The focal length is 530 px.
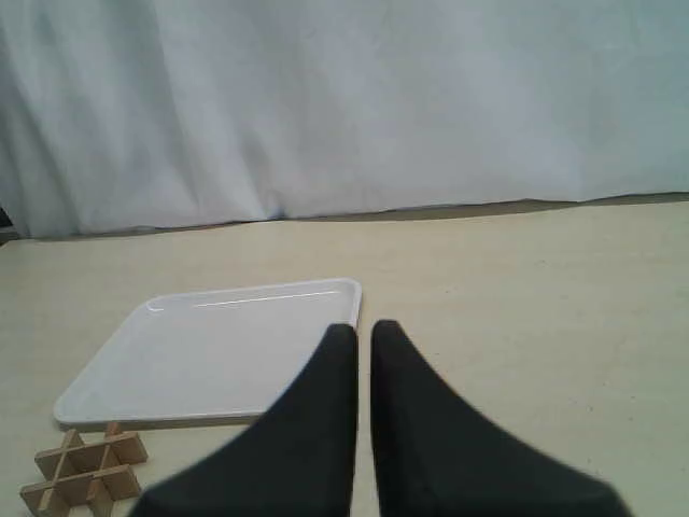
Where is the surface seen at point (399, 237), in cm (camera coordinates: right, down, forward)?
(7.1, -0.1, 66.3)

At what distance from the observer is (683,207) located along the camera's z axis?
0.61 meters

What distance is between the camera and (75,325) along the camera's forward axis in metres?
0.60

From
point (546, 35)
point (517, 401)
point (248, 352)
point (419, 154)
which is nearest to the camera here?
point (517, 401)

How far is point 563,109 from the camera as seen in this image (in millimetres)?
613

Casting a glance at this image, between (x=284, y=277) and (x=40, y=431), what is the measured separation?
0.911 ft

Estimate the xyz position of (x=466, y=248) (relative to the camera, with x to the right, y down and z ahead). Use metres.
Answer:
(0.142, 0.012, 0.610)

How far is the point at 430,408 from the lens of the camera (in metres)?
0.08

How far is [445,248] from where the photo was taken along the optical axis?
0.62 meters

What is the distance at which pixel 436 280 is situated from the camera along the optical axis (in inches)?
22.05

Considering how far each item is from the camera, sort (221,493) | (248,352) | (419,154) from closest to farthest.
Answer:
1. (221,493)
2. (248,352)
3. (419,154)

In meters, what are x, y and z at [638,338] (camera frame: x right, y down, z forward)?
(0.238, 0.081, 0.431)

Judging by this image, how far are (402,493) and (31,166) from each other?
2.955 ft

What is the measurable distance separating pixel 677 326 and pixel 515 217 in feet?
0.83

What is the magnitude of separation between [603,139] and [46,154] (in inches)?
30.20

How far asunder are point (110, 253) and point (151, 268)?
11.2cm

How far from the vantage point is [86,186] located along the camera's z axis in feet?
2.67

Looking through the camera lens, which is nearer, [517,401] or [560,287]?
[517,401]

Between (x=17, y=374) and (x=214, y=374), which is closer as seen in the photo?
(x=214, y=374)

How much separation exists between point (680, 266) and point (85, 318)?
0.63 meters

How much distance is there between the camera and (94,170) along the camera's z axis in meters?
0.80

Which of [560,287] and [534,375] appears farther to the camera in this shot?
[560,287]

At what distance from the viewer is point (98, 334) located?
57.9 centimetres
